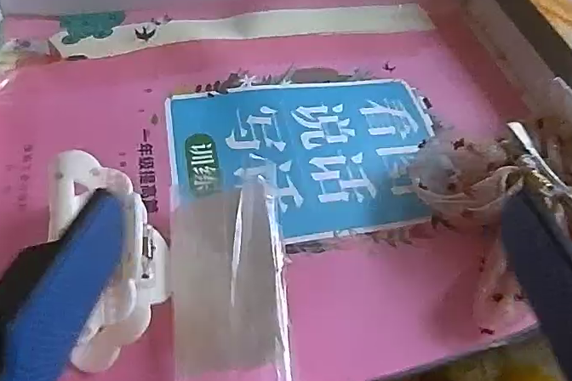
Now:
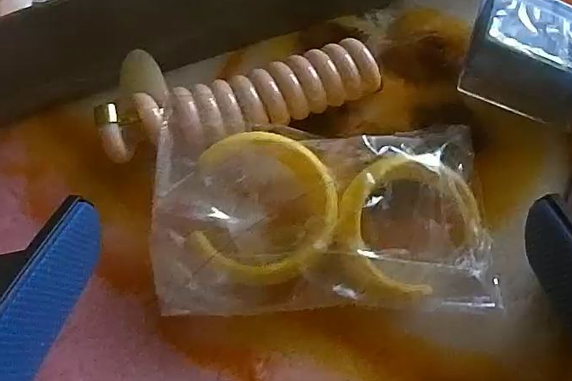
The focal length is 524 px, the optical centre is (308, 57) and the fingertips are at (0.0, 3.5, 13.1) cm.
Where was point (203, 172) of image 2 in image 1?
out of view
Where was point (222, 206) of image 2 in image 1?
out of view
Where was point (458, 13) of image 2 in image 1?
[553, 372]
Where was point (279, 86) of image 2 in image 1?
out of view
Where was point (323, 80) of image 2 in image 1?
out of view
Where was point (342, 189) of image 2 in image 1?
out of view
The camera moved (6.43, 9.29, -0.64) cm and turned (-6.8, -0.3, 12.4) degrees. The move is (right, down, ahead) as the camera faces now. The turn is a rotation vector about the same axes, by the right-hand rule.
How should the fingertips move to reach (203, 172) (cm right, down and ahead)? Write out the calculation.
Match in image 1: out of view, so can't triangulate
Depth: about 11.9 cm
Right of the camera = (x - centre x) * depth / focal length = (203 - 308) * 11.9 / 524 = -2.4 cm
Down from the camera = (y - centre y) * depth / focal length = (172 - 57) * 11.9 / 524 = 2.6 cm
From the fingertips = (right, down, depth) - fingertips = (-2.4, 2.6, 11.9) - (0.0, 3.5, 13.1) = (-2.4, -0.9, -1.2) cm
Would closing now pinch that exact spot? maybe
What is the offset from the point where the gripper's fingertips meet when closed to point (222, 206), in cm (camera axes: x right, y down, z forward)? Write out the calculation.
Match in image 1: out of view, so can't triangulate
Depth: about 11.7 cm
Right of the camera = (x - centre x) * depth / focal length = (222 - 308) * 11.7 / 524 = -1.9 cm
Down from the camera = (y - centre y) * depth / focal length = (206 - 57) * 11.7 / 524 = 3.3 cm
From the fingertips = (right, down, depth) - fingertips = (-1.9, 3.3, 11.7) - (0.0, 3.5, 13.1) = (-1.9, -0.2, -1.4) cm
Would closing now pinch that exact spot? yes
